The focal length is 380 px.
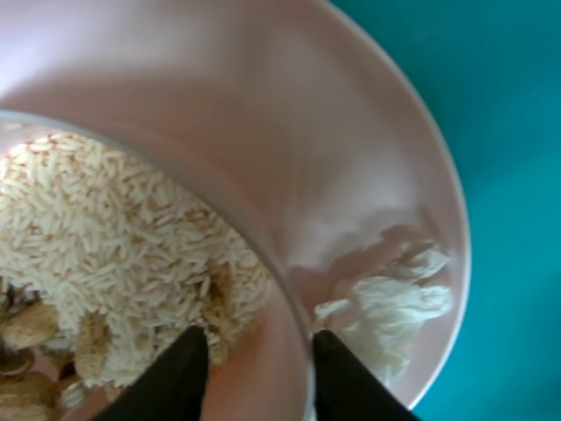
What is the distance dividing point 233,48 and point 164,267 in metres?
0.063

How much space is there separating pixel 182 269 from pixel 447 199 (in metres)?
0.075

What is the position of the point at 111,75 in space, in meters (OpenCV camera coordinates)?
(-0.047, -0.037, 0.102)

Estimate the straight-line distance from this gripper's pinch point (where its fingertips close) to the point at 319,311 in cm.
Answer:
2.8

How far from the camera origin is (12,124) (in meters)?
0.095

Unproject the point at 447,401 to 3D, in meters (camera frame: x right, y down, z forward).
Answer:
(0.066, 0.076, 0.152)

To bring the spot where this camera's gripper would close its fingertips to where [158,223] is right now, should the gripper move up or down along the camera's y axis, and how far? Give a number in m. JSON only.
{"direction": "up", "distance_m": 0.030}

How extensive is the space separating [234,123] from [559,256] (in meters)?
0.111

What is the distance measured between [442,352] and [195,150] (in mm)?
94

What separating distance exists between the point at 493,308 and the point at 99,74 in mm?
146

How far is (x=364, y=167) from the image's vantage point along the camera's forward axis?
4.30 inches

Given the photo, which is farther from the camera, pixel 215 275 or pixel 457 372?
pixel 457 372

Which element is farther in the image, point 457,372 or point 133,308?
point 457,372

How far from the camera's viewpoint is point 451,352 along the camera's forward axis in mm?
142

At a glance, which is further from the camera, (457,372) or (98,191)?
(457,372)

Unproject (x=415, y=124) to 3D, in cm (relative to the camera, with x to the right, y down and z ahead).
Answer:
(3.5, -2.2, 10.1)

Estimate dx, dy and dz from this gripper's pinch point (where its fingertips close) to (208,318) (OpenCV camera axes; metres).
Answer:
(-0.015, -0.002, 0.017)

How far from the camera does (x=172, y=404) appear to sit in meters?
0.062

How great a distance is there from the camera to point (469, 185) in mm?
117

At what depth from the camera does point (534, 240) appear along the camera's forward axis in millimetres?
123

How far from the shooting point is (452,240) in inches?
4.08

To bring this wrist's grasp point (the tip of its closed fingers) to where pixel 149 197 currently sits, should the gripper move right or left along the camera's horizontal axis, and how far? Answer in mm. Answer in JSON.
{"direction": "left", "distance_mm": 31}

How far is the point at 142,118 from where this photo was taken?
106 millimetres

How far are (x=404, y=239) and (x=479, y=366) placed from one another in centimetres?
7.2

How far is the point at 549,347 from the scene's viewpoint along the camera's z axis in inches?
5.49
